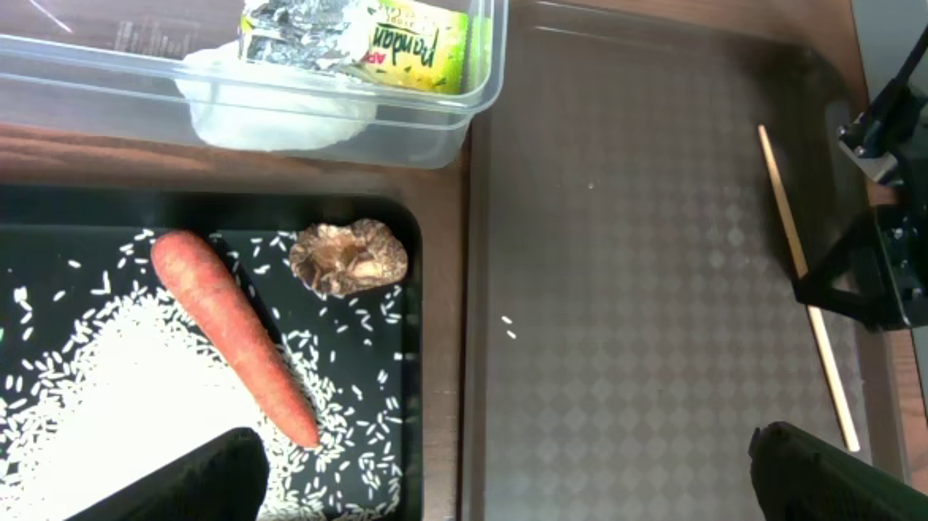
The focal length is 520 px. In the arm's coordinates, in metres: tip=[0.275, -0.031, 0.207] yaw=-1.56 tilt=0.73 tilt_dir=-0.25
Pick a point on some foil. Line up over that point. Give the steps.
Foil: at (308, 21)
Spot straight below the gripper: (424, 415)
Error right in the picture ≈ -0.076 m
Error up in the picture ≈ 0.203 m
Picture right, in the arm's axes = (cos(yaw), sin(yaw)) = (cos(-1.56), sin(-1.56)) = (0.011, -1.000)
Picture up, in the arm's axes = (-sin(yaw), cos(yaw)) = (1.000, 0.011)
Move = error right · picture right + error up · picture up = -0.076 · (0.011, -1.000) + 0.203 · (1.000, 0.011) = (0.202, 0.078) m
Target = tip + move = (0.275, -0.031) + (0.202, 0.078) = (0.477, 0.047) m
Distance to move = √(0.202² + 0.078²) = 0.217 m
Lined up already (within 0.02 m)? 0.217 ≥ 0.02, so no
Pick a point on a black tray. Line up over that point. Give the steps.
Black tray: at (65, 224)
Spot straight below the gripper: (424, 415)
Error right in the picture ≈ -0.199 m
Error up in the picture ≈ 0.099 m
Picture right, in the arm's axes = (cos(yaw), sin(yaw)) = (cos(-1.56), sin(-1.56)) = (0.011, -1.000)
Picture up, in the arm's axes = (-sin(yaw), cos(yaw)) = (1.000, 0.011)
Move = error right · picture right + error up · picture up = -0.199 · (0.011, -1.000) + 0.099 · (1.000, 0.011) = (0.097, 0.200) m
Target = tip + move = (0.275, -0.031) + (0.097, 0.200) = (0.372, 0.169) m
Distance to move = √(0.097² + 0.200²) = 0.222 m
Lined up already (within 0.02 m)? 0.222 ≥ 0.02, so no
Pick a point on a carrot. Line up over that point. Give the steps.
Carrot: at (192, 271)
Spot straight below the gripper: (424, 415)
Error right in the picture ≈ -0.123 m
Error up in the picture ≈ 0.071 m
Picture right, in the arm's axes = (cos(yaw), sin(yaw)) = (cos(-1.56), sin(-1.56)) = (0.011, -1.000)
Picture up, in the arm's axes = (-sin(yaw), cos(yaw)) = (1.000, 0.011)
Move = error right · picture right + error up · picture up = -0.123 · (0.011, -1.000) + 0.071 · (1.000, 0.011) = (0.070, 0.124) m
Target = tip + move = (0.275, -0.031) + (0.070, 0.124) = (0.345, 0.093) m
Distance to move = √(0.070² + 0.124²) = 0.142 m
Lined up already (within 0.02 m)? 0.142 ≥ 0.02, so no
